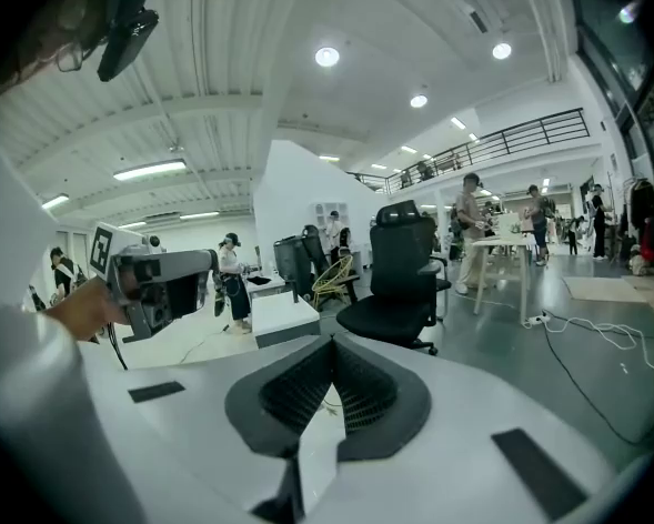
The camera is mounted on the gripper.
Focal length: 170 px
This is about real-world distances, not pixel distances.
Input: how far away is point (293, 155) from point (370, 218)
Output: 2.62 m
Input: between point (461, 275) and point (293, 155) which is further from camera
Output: Point (293, 155)
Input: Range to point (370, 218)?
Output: 4.59 m
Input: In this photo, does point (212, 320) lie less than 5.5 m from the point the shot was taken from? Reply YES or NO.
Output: YES
